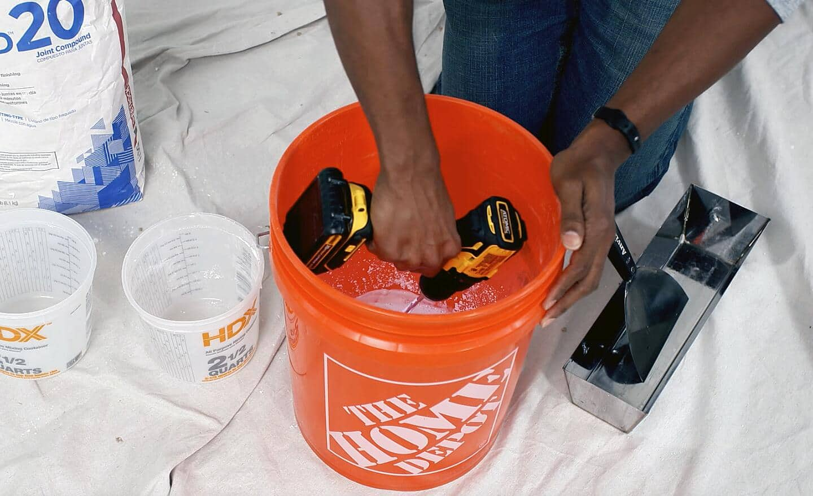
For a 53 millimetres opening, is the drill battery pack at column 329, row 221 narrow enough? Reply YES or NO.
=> NO
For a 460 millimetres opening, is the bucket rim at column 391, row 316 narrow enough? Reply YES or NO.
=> YES
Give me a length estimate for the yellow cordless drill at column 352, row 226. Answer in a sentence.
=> The true length of the yellow cordless drill at column 352, row 226, not its pixel size, is 226 millimetres.
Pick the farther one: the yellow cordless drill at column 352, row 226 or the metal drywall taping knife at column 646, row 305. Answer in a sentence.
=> For the yellow cordless drill at column 352, row 226 versus the metal drywall taping knife at column 646, row 305, the deeper object is the metal drywall taping knife.
